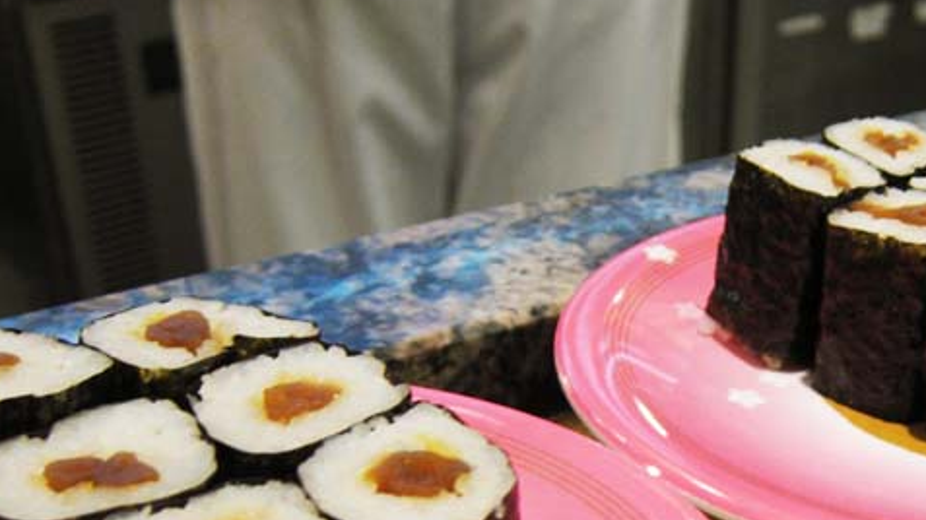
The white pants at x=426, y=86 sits 6 feet from the camera.
